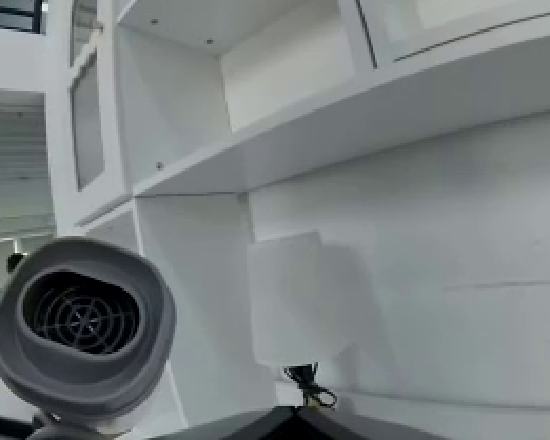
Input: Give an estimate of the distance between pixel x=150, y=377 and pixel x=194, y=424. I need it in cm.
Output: 47.8 cm
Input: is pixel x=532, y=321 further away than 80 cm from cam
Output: No
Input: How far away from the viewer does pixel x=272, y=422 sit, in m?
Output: 0.088 m
